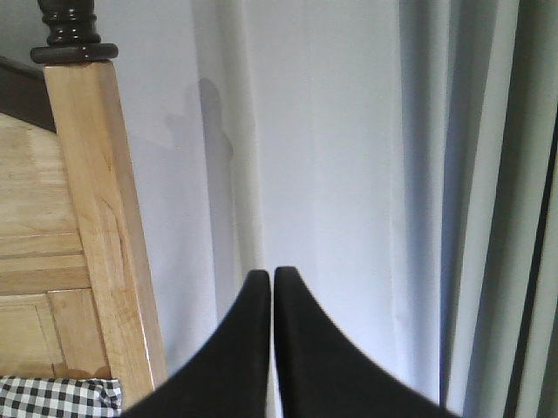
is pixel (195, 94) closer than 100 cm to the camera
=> Yes.
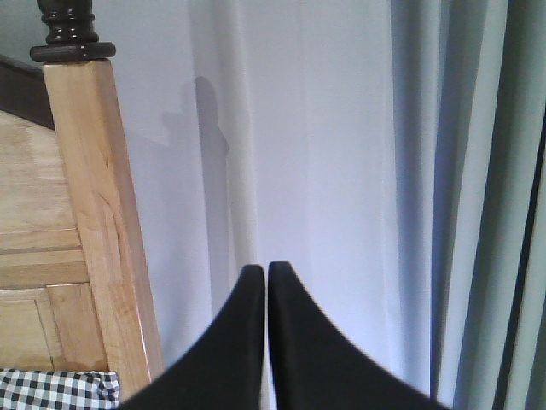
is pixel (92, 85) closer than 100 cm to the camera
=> Yes.
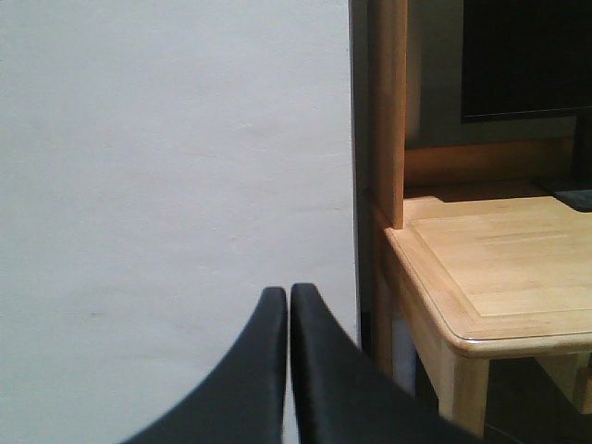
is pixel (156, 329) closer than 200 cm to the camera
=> Yes.
